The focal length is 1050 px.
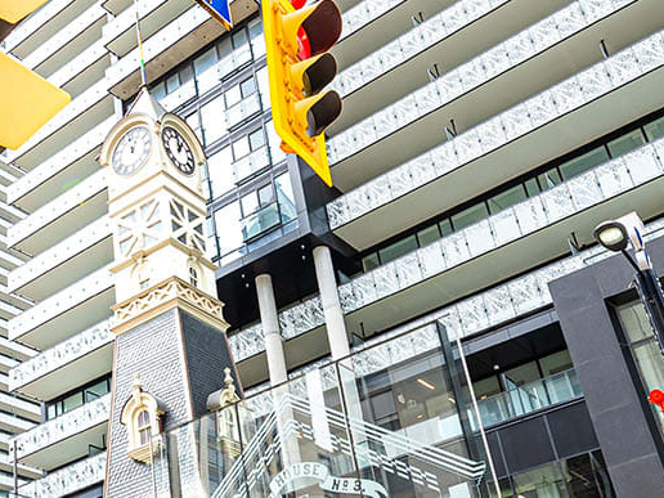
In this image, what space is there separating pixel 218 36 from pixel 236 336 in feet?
47.8

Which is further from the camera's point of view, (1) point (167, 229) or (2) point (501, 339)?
(2) point (501, 339)

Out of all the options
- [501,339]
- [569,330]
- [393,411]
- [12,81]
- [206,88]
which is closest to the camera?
[12,81]

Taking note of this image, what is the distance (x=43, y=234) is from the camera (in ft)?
174

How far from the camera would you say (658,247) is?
2747 cm

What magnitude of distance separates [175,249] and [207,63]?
2120 centimetres

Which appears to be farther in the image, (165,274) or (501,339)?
(501,339)

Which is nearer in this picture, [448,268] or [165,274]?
[165,274]

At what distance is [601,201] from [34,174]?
3112cm

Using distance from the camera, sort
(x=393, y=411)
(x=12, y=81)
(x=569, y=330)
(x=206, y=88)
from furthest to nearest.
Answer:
1. (x=206, y=88)
2. (x=569, y=330)
3. (x=393, y=411)
4. (x=12, y=81)

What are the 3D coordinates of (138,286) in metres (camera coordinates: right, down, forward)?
(-5.43, 1.05, 29.16)

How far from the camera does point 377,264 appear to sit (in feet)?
140

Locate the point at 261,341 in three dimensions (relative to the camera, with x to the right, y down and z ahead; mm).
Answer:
(-2758, 3630, 41253)

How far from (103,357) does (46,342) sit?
623cm

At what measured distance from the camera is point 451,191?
40665 mm

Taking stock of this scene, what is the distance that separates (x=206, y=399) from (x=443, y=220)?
1789 centimetres

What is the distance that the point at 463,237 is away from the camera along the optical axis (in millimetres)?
38546

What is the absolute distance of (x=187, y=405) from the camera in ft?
85.5

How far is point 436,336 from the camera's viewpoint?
1147cm

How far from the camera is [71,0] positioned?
194 ft

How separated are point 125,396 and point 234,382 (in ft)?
9.62

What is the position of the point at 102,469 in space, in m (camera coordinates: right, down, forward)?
(-9.43, 9.11, 42.49)

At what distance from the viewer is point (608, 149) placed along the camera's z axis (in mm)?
40271
